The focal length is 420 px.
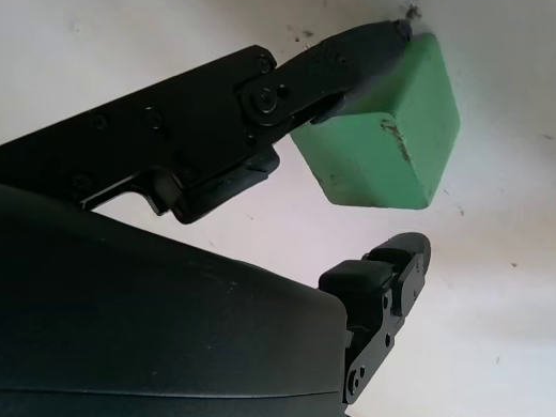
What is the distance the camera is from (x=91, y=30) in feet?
0.883

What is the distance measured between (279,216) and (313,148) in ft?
0.538

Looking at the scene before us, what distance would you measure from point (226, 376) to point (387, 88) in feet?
0.350

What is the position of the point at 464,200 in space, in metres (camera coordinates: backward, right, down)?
(-0.208, 0.095, -0.004)

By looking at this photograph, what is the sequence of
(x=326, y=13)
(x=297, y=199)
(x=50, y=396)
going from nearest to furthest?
(x=50, y=396) → (x=326, y=13) → (x=297, y=199)

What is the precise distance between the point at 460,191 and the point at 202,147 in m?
0.161

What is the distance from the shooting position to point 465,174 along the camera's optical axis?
19.5cm

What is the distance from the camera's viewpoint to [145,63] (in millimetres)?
264

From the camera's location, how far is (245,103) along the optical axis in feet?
0.290

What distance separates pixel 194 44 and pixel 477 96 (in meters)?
0.148

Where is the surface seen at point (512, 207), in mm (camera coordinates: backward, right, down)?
(-195, 114, 0)

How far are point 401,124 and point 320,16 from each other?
0.232 feet

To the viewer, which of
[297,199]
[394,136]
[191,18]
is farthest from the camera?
[297,199]

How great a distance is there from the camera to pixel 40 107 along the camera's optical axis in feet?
1.326

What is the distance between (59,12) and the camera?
0.273 metres

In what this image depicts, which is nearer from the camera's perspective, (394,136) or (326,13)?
(394,136)

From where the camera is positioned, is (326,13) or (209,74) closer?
(209,74)

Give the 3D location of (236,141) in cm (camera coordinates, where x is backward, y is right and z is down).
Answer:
(-8.9, -0.9, -1.4)

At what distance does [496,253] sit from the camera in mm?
227

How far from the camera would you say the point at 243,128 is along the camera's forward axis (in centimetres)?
9.0

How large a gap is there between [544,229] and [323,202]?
0.130m

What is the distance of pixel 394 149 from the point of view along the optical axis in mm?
141

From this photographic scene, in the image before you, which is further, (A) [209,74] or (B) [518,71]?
(B) [518,71]
